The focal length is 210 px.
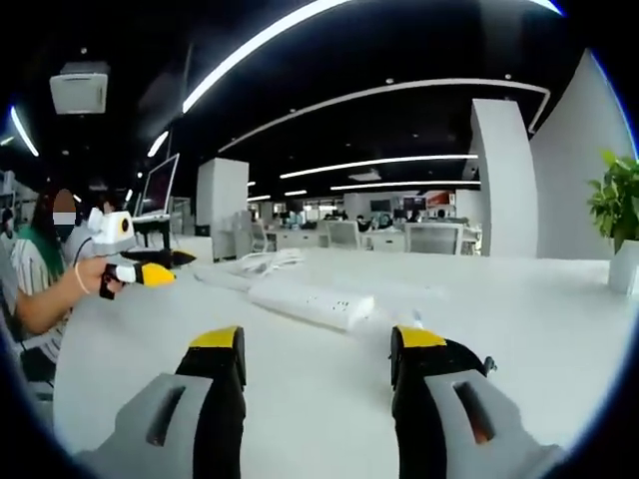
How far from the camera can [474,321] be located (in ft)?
0.792

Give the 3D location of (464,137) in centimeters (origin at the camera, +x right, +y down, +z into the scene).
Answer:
(276.0, -191.8, 294.3)

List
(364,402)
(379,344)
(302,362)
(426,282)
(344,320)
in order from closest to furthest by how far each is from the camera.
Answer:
(364,402)
(302,362)
(379,344)
(344,320)
(426,282)

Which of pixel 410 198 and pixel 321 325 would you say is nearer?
pixel 321 325

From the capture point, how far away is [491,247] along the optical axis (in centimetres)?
191.6

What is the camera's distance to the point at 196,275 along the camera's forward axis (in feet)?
1.732

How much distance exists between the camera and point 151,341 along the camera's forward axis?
0.613 feet

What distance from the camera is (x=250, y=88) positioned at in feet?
7.394

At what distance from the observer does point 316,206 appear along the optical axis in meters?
5.124

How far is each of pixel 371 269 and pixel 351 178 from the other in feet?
15.018

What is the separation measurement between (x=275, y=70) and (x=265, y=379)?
2.866 m

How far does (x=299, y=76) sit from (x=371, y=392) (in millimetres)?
2941

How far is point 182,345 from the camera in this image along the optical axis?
0.653ft

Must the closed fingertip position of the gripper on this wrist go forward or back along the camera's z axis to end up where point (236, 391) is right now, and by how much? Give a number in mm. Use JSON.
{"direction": "back", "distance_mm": 61}

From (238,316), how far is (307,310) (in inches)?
4.51

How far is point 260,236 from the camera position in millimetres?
3516

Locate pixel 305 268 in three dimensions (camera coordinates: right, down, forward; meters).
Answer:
(-0.044, 0.097, 0.664)

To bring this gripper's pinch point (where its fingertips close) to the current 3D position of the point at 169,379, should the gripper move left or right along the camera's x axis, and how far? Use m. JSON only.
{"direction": "left", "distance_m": 0.070}

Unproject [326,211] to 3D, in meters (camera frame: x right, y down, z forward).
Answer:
(0.194, -0.660, 5.066)

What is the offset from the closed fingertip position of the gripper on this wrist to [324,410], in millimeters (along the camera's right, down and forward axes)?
(-6, 85, 1)

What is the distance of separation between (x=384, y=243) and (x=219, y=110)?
3237 millimetres

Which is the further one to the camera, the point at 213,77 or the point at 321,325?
the point at 213,77

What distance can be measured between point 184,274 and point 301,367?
20.22 inches

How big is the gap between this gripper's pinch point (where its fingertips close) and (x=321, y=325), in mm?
177

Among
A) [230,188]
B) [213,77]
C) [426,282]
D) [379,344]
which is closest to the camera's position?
[379,344]

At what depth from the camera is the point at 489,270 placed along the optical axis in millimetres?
515

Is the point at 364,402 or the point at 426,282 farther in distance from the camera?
the point at 426,282
